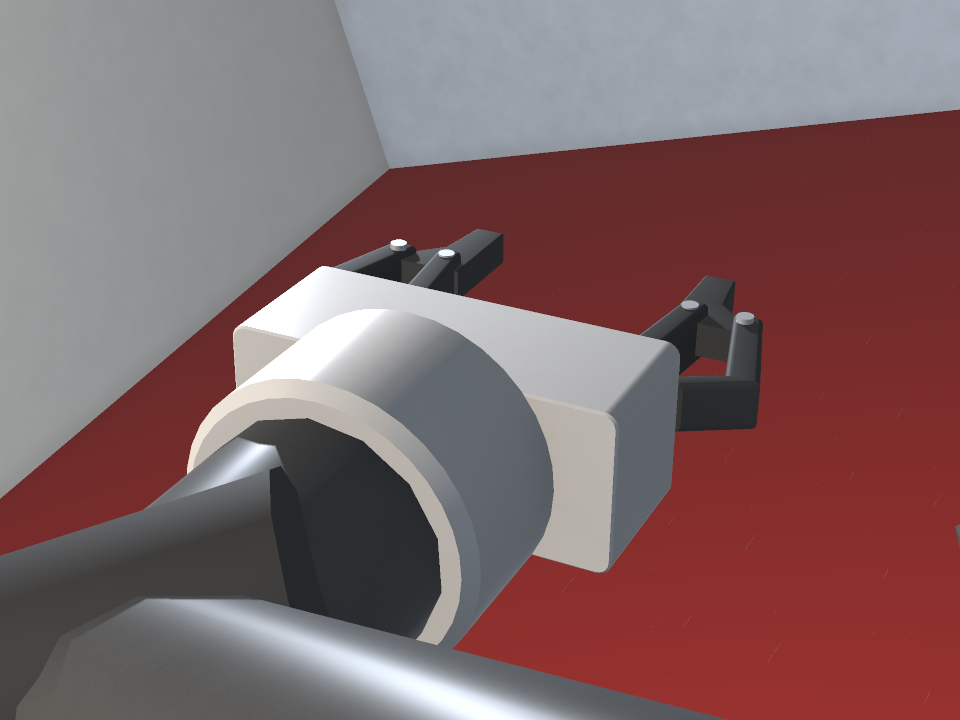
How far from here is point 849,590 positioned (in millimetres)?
2067

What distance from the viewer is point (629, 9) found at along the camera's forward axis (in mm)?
3560

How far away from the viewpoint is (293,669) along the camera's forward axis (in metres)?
0.230

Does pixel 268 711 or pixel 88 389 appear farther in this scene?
pixel 88 389

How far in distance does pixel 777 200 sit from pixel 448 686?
10.057 feet

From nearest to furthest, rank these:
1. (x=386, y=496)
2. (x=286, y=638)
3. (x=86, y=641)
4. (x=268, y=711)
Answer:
(x=268, y=711), (x=286, y=638), (x=86, y=641), (x=386, y=496)

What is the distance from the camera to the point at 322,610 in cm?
31.8

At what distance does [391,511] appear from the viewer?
347 mm

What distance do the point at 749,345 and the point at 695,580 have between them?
1774 mm

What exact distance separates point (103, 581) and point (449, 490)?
0.276 ft

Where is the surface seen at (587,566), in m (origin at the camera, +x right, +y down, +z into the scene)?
(0.024, 0.047, 0.397)

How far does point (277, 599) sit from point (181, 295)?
125.56 inches

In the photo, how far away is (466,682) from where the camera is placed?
20.7cm

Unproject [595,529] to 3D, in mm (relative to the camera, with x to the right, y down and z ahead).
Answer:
(26, 38, 391)

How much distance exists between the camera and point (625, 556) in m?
2.274

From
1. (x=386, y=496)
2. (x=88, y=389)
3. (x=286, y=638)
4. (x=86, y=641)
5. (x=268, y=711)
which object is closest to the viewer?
(x=268, y=711)

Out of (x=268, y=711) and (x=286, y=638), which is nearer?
(x=268, y=711)

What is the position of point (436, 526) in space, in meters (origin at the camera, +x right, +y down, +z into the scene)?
(-0.009, 0.034, 0.355)

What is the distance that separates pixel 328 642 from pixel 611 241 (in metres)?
3.041

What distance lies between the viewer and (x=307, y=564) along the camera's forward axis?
1.041 feet

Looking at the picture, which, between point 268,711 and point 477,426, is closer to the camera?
point 268,711

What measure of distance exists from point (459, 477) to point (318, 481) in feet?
0.101

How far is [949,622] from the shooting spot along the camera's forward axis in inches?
77.14
